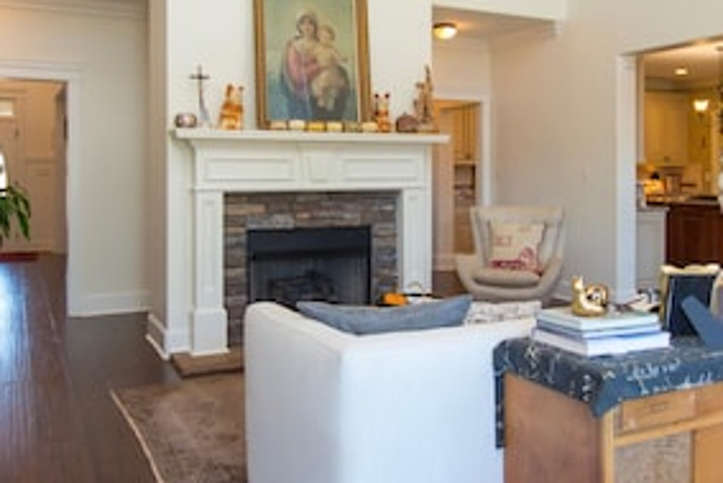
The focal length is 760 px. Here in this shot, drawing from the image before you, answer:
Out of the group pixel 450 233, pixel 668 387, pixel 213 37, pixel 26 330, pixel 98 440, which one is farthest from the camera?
pixel 450 233

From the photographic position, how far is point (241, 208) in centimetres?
539

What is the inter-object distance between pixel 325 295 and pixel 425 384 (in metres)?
3.77

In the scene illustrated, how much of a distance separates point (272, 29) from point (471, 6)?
2.10 meters

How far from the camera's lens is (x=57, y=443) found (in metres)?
3.66

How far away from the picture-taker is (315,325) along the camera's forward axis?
93.4 inches

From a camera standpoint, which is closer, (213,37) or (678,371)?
(678,371)

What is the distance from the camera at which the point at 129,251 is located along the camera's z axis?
692cm

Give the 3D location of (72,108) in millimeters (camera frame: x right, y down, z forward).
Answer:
(-2499, -1180, 6630)

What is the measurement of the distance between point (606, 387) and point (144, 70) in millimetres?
5966

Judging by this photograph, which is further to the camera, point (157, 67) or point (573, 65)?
point (573, 65)

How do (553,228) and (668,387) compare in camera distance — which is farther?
(553,228)

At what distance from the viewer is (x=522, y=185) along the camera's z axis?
769 centimetres

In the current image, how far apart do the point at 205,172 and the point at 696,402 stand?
3.83 m

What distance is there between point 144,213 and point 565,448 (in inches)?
214

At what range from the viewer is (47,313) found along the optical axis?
6871 millimetres

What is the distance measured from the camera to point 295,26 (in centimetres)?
539

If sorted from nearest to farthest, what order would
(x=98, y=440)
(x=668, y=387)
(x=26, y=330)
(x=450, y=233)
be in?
1. (x=668, y=387)
2. (x=98, y=440)
3. (x=26, y=330)
4. (x=450, y=233)

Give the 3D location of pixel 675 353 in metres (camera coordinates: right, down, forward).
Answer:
(0.83, 0.29, 1.98)

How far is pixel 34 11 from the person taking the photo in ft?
21.0

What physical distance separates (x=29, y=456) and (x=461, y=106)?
629cm

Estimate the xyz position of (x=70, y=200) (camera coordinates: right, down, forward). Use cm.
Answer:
(-251, -38, 669)

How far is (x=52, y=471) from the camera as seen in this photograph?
3.34 metres
